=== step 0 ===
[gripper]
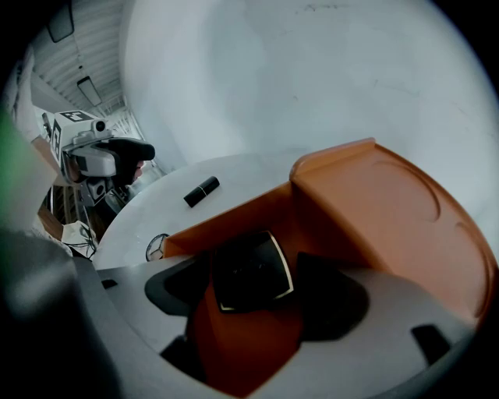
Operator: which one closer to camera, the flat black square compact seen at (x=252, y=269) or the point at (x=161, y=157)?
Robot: the flat black square compact seen at (x=252, y=269)
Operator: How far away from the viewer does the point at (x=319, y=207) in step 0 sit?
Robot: about 7.6 cm
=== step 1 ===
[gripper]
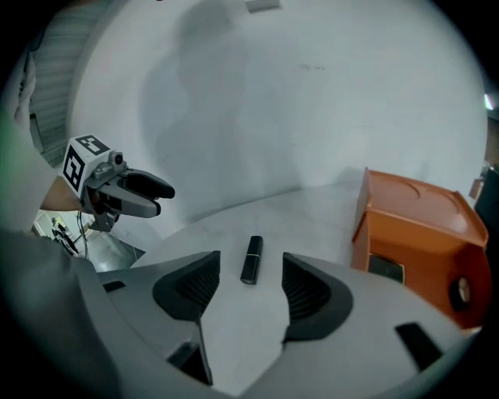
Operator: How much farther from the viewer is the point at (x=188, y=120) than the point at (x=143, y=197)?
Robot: about 15.2 cm
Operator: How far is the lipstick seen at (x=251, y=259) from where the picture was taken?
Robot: about 15.6 cm
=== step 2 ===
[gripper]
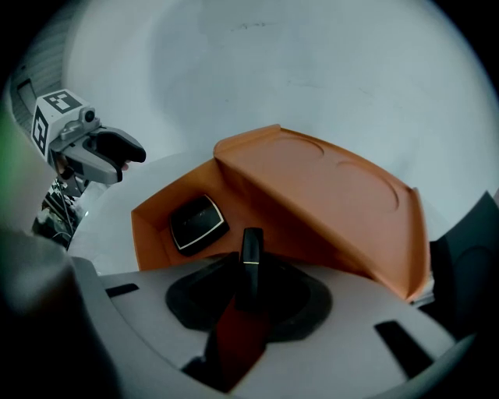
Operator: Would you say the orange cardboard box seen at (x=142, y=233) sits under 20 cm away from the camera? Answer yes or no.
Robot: yes
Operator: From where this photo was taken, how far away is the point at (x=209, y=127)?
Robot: about 32.3 cm
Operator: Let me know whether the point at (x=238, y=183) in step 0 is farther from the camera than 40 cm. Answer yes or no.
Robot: no
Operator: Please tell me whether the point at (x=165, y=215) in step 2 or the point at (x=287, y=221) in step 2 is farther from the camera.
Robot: the point at (x=165, y=215) in step 2
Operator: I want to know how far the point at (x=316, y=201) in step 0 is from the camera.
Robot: about 7.7 cm
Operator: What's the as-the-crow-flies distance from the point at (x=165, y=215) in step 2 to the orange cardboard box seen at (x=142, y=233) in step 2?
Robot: about 4.1 cm
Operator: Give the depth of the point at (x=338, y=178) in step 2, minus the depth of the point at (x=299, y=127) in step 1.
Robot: -14.9 cm
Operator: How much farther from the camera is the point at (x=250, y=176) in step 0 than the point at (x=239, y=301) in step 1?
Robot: 11.4 cm
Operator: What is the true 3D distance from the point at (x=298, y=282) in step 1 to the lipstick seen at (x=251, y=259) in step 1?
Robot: about 10.0 cm
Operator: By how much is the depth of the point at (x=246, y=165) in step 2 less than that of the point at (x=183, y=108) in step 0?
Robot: 30.7 cm
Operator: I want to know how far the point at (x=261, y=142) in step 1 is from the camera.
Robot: about 28.8 cm
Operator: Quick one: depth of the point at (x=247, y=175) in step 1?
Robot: about 34.0 cm
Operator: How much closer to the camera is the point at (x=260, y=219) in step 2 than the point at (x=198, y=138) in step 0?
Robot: 37.2 cm
